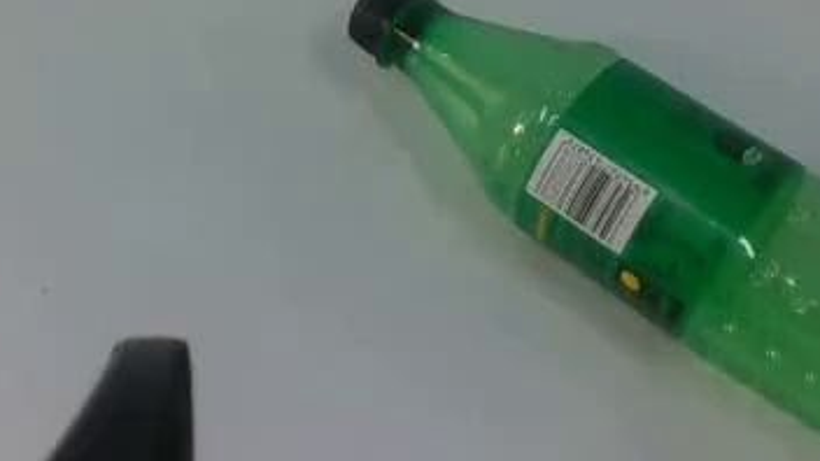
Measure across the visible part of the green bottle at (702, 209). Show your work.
True span ≈ 6.0 cm
Endpoints: (632, 306), (754, 138)
Apparent span = √((754 − 632)² + (306 − 138)²) = 208 px
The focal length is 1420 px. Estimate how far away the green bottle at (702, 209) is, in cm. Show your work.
Distance from the camera = focal length × true span ÷ apparent span = 1420 × 6.0 ÷ 208 = 41.0 cm
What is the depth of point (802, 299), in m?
0.39
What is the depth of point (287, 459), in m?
0.41
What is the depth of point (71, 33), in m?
0.52
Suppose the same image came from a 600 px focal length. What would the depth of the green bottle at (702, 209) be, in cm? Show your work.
Distance from the camera = focal length × true span ÷ apparent span = 600 × 6.0 ÷ 208 = 17.3 cm
